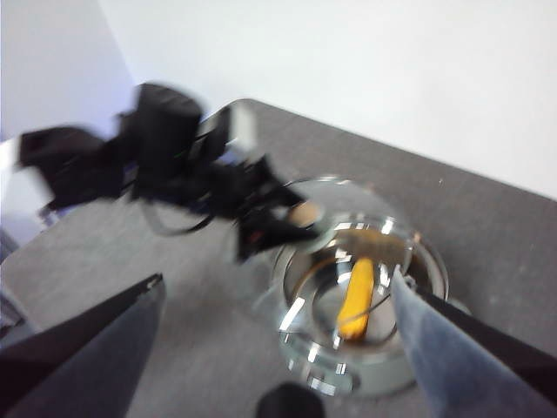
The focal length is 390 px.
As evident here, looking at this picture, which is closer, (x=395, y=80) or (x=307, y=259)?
(x=307, y=259)

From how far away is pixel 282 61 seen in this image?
3.175ft

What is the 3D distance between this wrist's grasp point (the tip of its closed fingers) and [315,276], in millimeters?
512

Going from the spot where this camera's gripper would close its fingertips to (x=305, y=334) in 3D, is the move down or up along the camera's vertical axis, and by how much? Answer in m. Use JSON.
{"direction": "down", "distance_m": 0.135}

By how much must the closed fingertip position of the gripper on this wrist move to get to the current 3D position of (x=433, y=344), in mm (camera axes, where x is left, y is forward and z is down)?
(-40, -27, 11)

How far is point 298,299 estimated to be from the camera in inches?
23.82

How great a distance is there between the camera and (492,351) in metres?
0.085

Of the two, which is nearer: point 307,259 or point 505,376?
point 505,376

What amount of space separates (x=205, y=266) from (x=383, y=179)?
0.414 metres

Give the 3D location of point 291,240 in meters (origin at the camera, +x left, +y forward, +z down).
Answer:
(-0.008, 0.467, 0.039)

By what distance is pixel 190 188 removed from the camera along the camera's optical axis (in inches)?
15.45

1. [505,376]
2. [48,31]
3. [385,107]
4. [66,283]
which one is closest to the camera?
[505,376]

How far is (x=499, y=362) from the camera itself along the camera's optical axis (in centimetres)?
8.1

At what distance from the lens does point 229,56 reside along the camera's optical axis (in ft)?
3.532

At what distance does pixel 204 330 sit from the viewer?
2.172ft

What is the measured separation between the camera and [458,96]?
0.737 m

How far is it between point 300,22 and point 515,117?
47.2cm

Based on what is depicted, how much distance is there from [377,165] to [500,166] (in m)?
0.242

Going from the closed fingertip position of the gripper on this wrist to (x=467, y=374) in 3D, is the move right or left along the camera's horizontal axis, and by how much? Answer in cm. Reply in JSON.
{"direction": "right", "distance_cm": 4.3}

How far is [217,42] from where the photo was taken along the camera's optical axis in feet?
3.510

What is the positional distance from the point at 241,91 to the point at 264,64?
15.5 centimetres

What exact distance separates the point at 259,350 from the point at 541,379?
1.949 ft

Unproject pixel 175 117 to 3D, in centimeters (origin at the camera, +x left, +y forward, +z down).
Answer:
(9.4, 33.5, -7.7)

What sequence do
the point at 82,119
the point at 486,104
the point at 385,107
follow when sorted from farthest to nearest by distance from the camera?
the point at 82,119, the point at 385,107, the point at 486,104

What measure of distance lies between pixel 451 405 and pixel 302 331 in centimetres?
41.6

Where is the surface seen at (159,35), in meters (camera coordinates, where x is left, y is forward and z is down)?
(0.389, 1.220, -0.534)

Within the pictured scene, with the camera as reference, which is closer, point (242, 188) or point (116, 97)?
point (242, 188)
